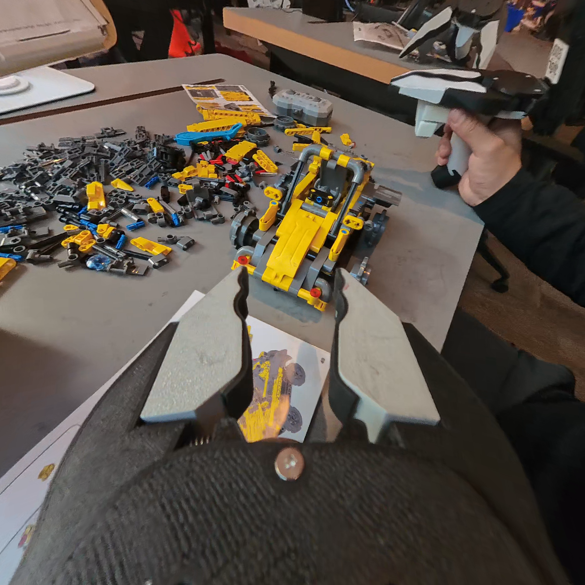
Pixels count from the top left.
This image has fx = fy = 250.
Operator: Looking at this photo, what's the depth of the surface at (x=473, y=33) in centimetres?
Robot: About 47.7 cm from the camera.
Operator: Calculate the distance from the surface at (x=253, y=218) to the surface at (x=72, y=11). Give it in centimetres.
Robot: 45.3 cm or so.
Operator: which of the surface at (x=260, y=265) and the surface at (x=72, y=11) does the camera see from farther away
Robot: The surface at (x=72, y=11), by depth.
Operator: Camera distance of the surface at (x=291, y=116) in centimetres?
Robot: About 44.5 cm.
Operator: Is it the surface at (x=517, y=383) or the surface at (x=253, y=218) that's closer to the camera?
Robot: That would be the surface at (x=253, y=218).
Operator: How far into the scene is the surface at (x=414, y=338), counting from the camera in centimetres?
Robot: The surface at (x=414, y=338) sits about 8.5 cm away.
